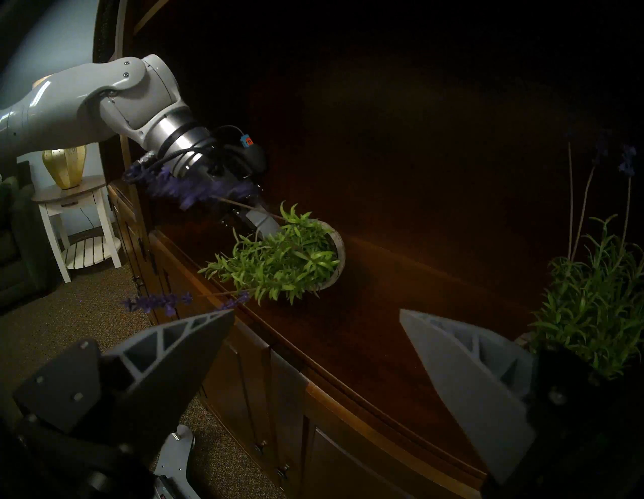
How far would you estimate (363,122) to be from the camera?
417mm

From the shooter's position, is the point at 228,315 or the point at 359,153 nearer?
the point at 228,315

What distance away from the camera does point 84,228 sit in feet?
6.21

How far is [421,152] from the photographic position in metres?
0.37

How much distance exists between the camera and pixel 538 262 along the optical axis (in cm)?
30.9

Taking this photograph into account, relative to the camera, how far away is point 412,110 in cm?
35.7

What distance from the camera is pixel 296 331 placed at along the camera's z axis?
28.3cm

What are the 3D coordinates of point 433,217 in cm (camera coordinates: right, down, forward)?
(19.2, -5.1, 39.6)

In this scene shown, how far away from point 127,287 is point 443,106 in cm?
184.0

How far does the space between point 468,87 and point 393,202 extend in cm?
21.0

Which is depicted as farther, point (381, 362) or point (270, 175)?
point (270, 175)

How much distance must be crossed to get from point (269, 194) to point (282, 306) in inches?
16.10

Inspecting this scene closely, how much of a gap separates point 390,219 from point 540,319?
30.2cm

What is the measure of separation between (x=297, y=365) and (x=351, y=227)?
0.32m

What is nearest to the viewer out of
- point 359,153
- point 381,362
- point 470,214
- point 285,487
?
point 381,362

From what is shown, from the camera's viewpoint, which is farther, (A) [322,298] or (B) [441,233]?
(B) [441,233]

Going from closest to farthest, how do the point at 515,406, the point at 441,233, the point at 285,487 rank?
the point at 515,406 < the point at 441,233 < the point at 285,487

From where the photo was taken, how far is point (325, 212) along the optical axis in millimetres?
545

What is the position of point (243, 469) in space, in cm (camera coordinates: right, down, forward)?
(-24.6, 73.4, 68.7)

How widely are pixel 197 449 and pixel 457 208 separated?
3.474 feet

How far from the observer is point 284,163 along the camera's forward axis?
0.58 metres

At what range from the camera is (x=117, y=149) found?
2.730 feet

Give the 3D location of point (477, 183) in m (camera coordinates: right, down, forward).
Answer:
(0.233, -0.093, 0.335)
